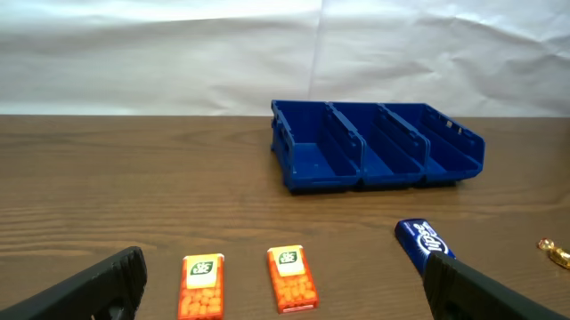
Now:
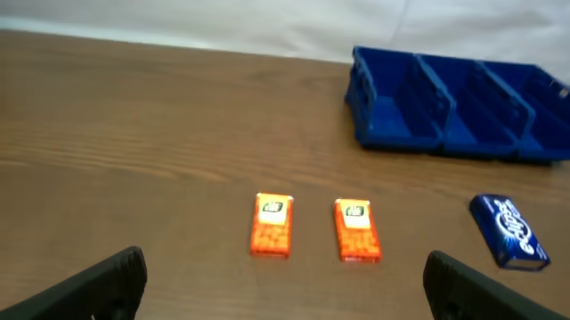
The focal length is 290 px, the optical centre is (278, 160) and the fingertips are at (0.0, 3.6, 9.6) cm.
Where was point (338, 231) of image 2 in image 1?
[274, 282]
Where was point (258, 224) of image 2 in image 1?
[186, 290]
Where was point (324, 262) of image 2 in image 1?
[262, 318]
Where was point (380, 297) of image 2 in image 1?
out of view
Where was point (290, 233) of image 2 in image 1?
[222, 293]
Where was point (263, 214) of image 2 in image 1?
[191, 278]
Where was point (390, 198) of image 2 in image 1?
[322, 238]
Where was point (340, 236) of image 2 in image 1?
[276, 286]
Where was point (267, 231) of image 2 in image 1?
[197, 296]
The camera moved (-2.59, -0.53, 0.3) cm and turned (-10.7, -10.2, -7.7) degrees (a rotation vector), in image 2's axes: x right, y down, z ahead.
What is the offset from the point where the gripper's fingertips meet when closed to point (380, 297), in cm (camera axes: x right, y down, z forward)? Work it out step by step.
In image 1: out of view, so can't triangulate
Estimated depth: about 25.1 cm
Right of the camera: about 8.9 cm
Down from the camera: about 12.0 cm
From the fingertips = (right, down, depth) - fingertips = (8.9, 12.0, 25.1) - (0.0, 3.6, 9.6) = (8.9, 8.4, 15.5) cm
If I closed now, would that point be between the fingertips? no
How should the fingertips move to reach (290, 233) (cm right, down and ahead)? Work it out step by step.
In image 1: (222, 293)
Lens distortion: small
With the camera's turn undone = (222, 293) rotated by (10.7, 10.2, 7.7) degrees = (264, 225)
Parallax in x = 264 - 290 = -26 px
Pixels from centre = 264 - 278 = -14 px
Depth = (focal length * move right - pixels from centre * move ahead) / parallax = (290 * (-2.59) - (-14) * 0.3) / (-26) = (-751.1 - (-4.2)) / (-26) = -746.9 / (-26) = 28.7 cm
Right of the camera = (x - centre x) * depth / focal length = (290 - 278) * 28.7 / 290 = 1.2 cm
Down from the camera = (y - centre y) * depth / focal length = (233 - 160) * 28.7 / 290 = 7.2 cm
From the fingertips = (right, down, depth) - fingertips = (1.2, 7.2, 28.7) - (0.0, 3.6, 9.6) = (1.2, 3.6, 19.1) cm
If I closed now, would that point be between the fingertips? no
